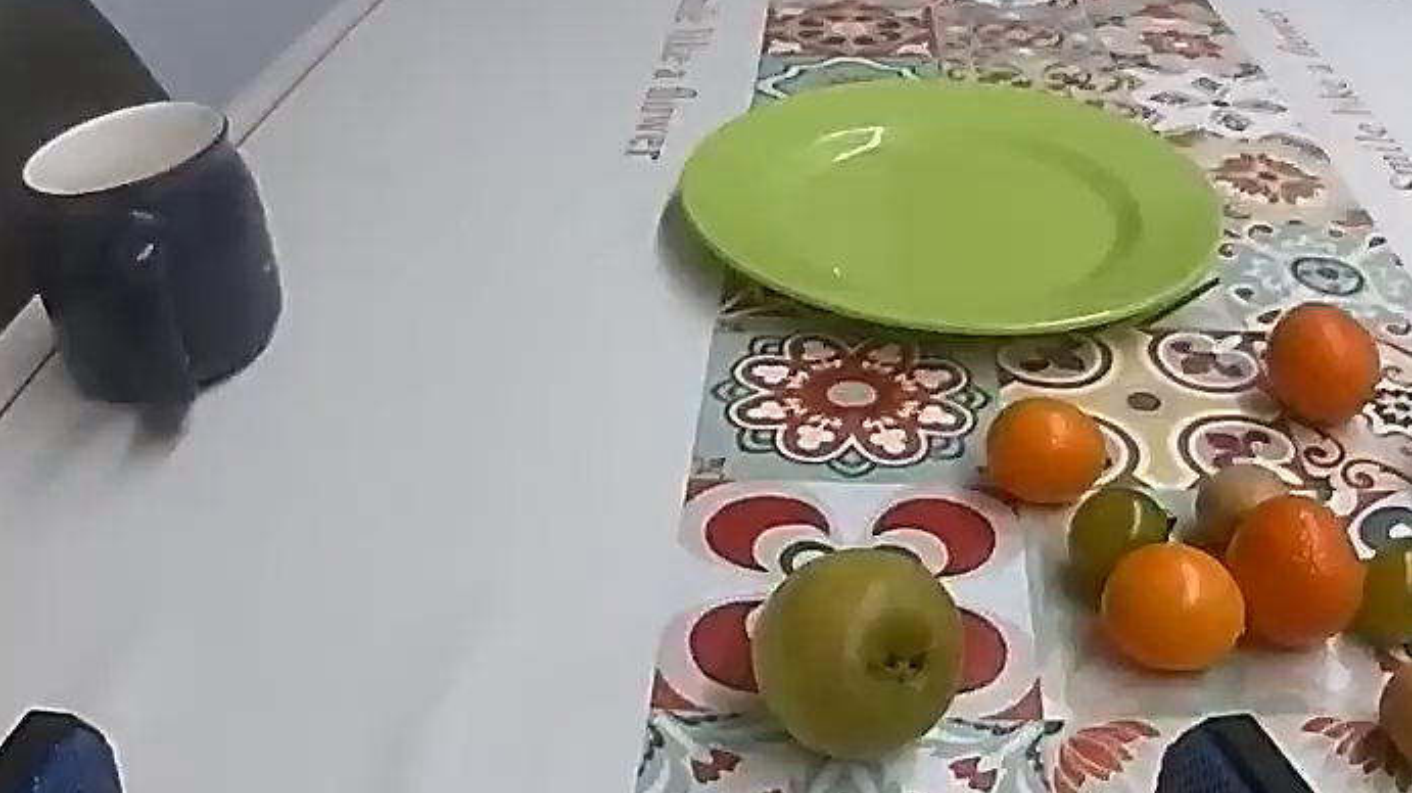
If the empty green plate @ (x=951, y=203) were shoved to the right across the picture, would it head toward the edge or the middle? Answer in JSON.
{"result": "the edge"}
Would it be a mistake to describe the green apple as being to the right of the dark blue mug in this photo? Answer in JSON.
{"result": "no"}
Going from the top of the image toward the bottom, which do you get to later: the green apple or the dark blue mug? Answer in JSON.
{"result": "the green apple"}
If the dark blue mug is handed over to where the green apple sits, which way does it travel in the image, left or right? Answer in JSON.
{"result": "right"}
